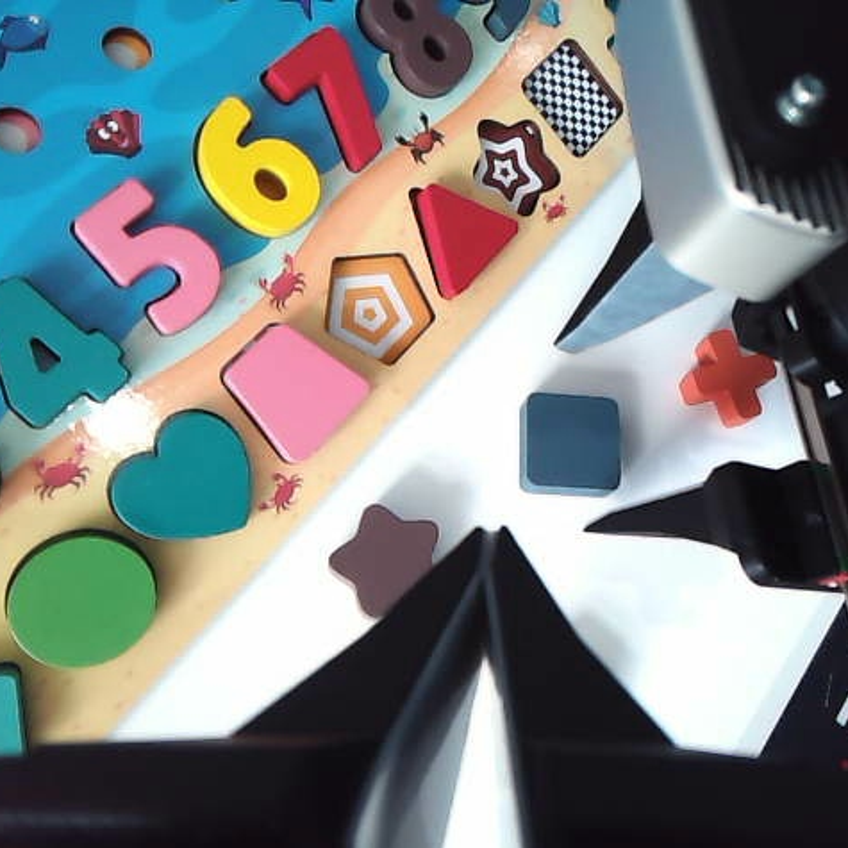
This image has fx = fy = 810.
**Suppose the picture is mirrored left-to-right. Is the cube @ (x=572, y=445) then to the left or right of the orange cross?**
right

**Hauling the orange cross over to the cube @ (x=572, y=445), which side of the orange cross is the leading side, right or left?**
left

